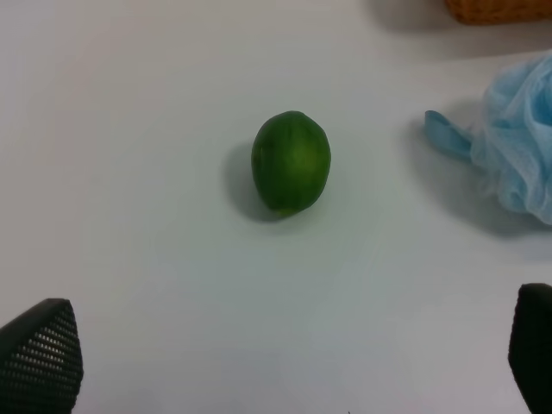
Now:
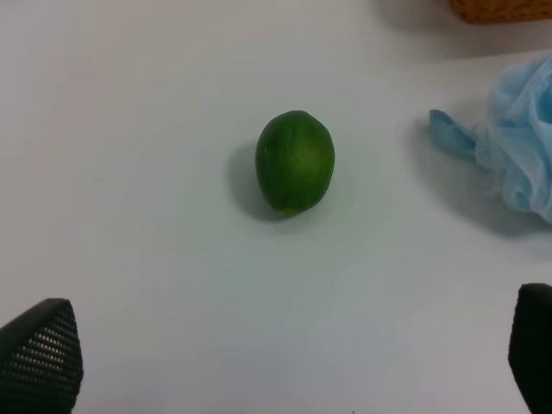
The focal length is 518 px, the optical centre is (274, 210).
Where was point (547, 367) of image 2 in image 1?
on the gripper
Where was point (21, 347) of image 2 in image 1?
on the gripper
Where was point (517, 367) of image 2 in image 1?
on the gripper
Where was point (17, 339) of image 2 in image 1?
on the gripper
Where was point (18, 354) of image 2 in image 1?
on the gripper
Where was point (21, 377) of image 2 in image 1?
on the gripper
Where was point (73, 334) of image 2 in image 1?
on the gripper
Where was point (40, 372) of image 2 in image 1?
on the gripper
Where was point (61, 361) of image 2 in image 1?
on the gripper
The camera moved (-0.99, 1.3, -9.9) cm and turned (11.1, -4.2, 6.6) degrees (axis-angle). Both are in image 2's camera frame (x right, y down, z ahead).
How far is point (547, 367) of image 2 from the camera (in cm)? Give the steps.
In image 1: it moves with the camera, so can't triangulate
Depth ≈ 10.7 cm
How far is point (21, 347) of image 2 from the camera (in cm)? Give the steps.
In image 1: it moves with the camera, so can't triangulate
Depth ≈ 9.5 cm
